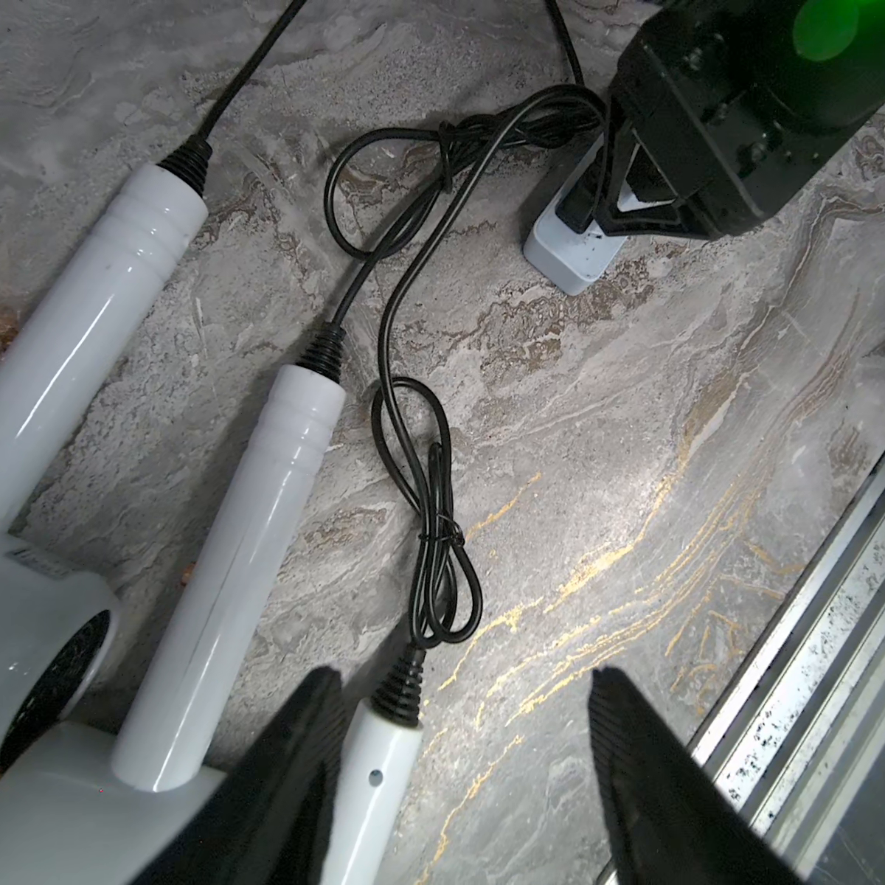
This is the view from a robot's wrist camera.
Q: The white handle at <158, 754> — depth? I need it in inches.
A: around 7.5 inches
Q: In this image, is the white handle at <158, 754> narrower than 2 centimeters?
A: no
